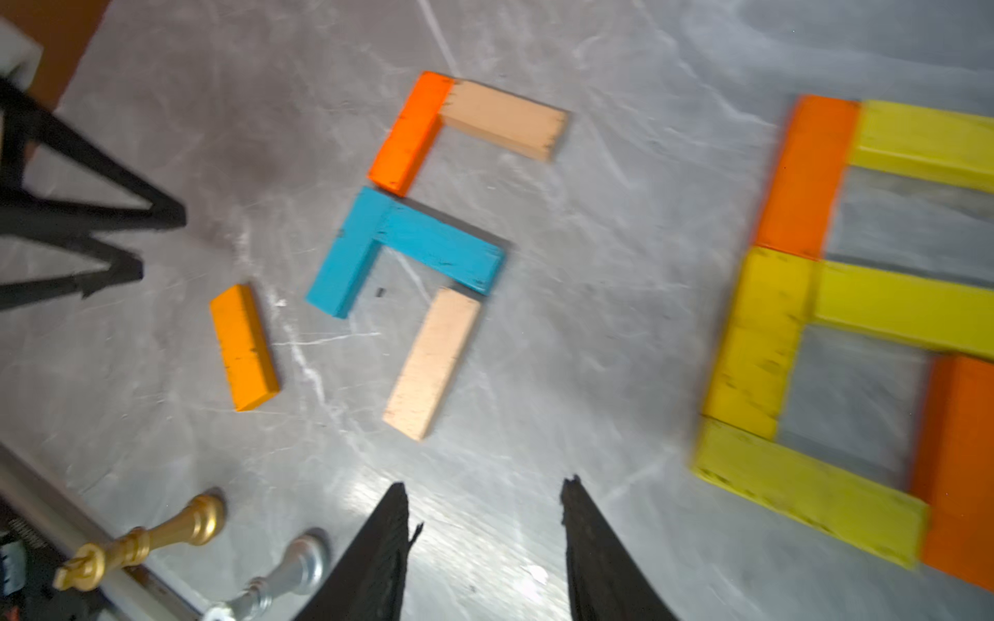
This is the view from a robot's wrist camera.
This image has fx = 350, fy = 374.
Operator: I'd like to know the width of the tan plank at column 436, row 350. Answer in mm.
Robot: About 32 mm.
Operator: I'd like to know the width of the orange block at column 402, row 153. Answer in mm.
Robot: About 32 mm.
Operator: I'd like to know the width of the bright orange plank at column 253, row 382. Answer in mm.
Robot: About 33 mm.
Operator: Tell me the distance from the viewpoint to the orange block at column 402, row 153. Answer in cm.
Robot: Roughly 25.6 cm.
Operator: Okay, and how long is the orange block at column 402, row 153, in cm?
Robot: That's around 9.1 cm.
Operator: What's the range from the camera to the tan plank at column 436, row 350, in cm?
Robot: Approximately 22.2 cm.
